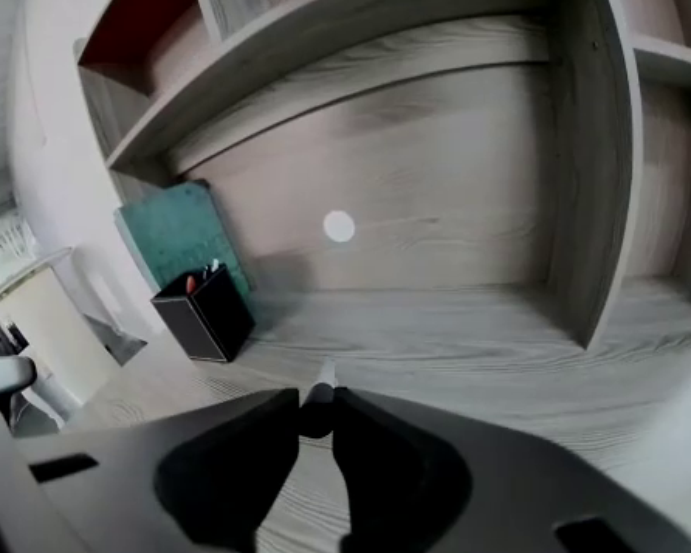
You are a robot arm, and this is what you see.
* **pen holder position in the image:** (x=206, y=310)
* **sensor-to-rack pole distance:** rack pole not found
